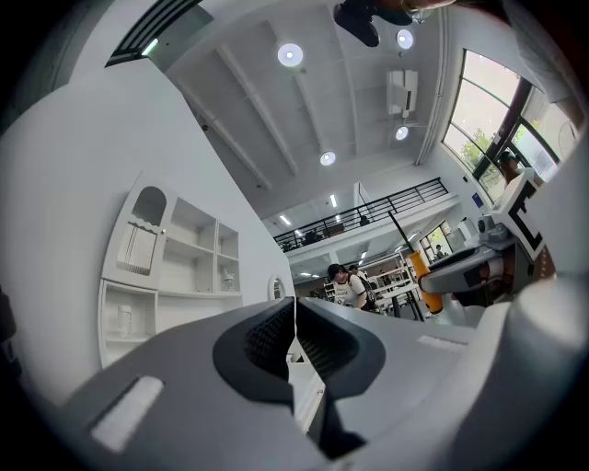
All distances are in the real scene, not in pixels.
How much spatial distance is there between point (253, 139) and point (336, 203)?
4355 millimetres

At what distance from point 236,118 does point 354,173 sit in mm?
4644

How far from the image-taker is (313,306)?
0.084m

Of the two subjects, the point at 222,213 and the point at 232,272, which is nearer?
the point at 232,272

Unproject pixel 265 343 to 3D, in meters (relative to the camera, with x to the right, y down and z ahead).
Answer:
(-0.016, 0.061, 0.065)

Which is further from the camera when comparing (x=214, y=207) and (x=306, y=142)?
(x=306, y=142)

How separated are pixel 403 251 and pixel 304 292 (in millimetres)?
5346

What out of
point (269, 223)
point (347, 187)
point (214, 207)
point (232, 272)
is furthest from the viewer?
point (269, 223)

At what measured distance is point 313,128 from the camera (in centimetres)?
402.5

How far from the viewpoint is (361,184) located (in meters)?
5.077

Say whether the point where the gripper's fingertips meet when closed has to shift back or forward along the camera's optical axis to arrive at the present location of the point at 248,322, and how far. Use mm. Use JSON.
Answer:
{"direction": "back", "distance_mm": 47}

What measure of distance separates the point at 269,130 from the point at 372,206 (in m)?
4.389

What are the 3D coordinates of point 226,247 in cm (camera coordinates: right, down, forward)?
(-67.6, 14.5, 130.1)

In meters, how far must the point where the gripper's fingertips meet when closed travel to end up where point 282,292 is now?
2.281

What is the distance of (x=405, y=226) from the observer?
3858mm

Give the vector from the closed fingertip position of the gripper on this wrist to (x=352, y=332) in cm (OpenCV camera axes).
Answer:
(1.8, -0.8, -5.7)

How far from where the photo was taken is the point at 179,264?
85.3 centimetres

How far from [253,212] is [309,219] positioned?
4562mm

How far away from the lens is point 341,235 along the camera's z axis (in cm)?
430.7

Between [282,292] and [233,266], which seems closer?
[233,266]

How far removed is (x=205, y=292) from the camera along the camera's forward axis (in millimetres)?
863

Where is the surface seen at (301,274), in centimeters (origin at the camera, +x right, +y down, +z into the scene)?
(30.8, 190.8, 626.4)

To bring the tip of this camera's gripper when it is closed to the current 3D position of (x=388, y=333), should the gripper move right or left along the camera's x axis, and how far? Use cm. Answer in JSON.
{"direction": "right", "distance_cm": 3.6}

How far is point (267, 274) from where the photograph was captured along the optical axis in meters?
2.010

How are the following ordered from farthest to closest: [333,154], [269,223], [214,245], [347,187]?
[269,223] → [347,187] → [333,154] → [214,245]

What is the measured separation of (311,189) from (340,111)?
3.035 meters

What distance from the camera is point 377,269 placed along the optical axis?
568.4cm
